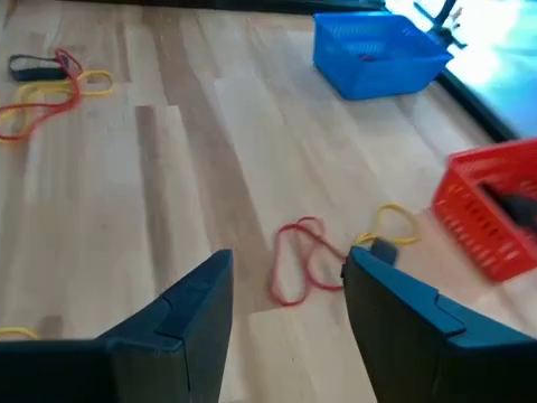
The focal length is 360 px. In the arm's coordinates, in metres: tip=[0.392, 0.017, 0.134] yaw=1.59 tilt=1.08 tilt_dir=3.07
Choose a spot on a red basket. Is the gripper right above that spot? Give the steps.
Red basket: at (531, 168)
Going straight down, the gripper lands at: (237, 387)
Gap right in the image ≈ 0.297 m
Gap up in the image ≈ 0.214 m
Image right, in the arm's axes = (cos(yaw), sin(yaw)) = (cos(1.59), sin(1.59)) = (-0.019, 1.000)
Image up, in the arm's axes = (-sin(yaw), cos(yaw)) = (-1.000, -0.019)
Move = gap right × image right + gap up × image up = 0.297 × (-0.019, 1.000) + 0.214 × (-1.000, -0.019) = (-0.220, 0.293) m
Target = tip + move = (0.392, 0.017) + (-0.220, 0.293) = (0.172, 0.310) m
Length of the move = √((-0.220)² + 0.293²) = 0.366 m
Lined up (within 0.02 m)? 0.366 ≥ 0.02, so no
